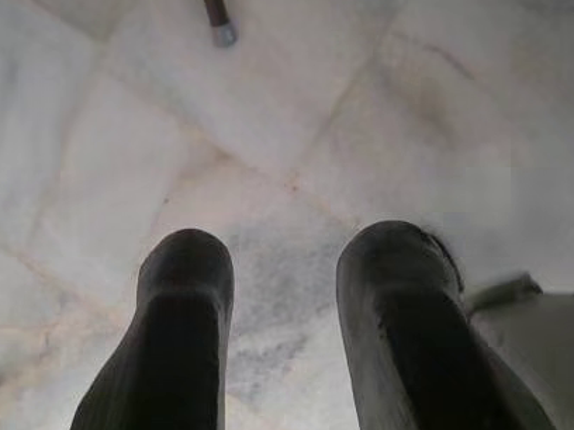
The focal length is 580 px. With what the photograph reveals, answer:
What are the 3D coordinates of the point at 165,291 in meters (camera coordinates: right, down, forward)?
(-0.016, 0.010, 0.075)

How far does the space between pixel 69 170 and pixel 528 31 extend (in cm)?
46.3

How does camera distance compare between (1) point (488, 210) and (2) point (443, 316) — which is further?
(1) point (488, 210)

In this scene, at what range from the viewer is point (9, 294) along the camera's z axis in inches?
23.97

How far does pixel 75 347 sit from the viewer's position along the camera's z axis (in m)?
0.61

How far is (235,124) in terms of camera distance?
571 mm

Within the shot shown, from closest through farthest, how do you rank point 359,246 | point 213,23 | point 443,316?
1. point 443,316
2. point 359,246
3. point 213,23

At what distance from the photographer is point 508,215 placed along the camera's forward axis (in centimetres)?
55.0

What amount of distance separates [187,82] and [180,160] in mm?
79

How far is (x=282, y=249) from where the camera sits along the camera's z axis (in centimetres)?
57.5

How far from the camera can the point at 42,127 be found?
0.59 m

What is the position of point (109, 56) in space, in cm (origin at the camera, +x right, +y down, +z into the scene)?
(-18.2, -16.2, 57.9)

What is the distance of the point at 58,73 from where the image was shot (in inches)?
23.04

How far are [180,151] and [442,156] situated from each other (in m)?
0.25

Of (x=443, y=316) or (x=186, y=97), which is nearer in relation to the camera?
(x=443, y=316)

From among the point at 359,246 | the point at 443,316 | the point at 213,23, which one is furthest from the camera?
the point at 213,23

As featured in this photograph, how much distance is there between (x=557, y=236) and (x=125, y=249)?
421 mm

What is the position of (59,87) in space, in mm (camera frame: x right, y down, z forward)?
(-237, -133, 586)

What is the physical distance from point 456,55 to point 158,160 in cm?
30.3

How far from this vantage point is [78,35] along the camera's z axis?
1.903 ft

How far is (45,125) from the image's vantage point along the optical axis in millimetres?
591

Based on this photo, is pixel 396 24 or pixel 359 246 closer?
pixel 359 246

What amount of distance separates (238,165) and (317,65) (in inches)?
4.82
